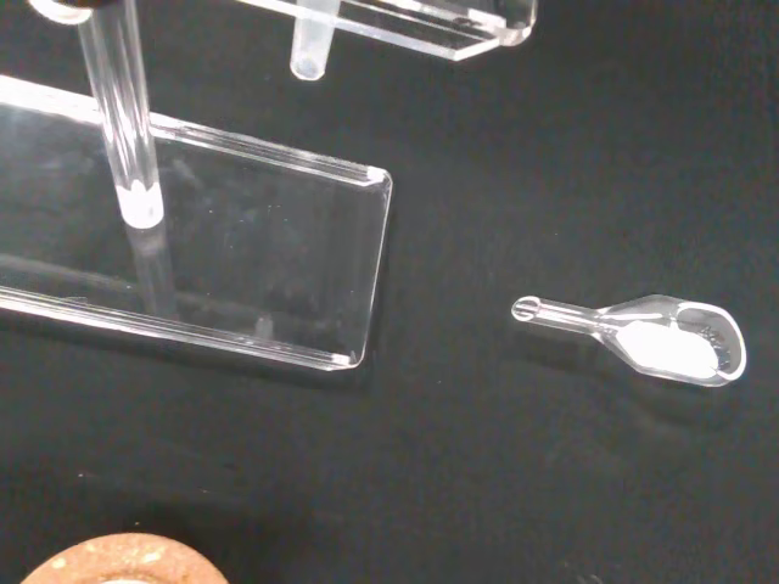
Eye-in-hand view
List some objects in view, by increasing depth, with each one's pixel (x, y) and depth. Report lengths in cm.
translucent plastic tube: [313, 37], 20.2 cm
translucent plastic tube: [111, 45], 20.6 cm
clear plastic tray: [261, 248], 31.5 cm
clear scoop with white powder: [661, 336], 33.2 cm

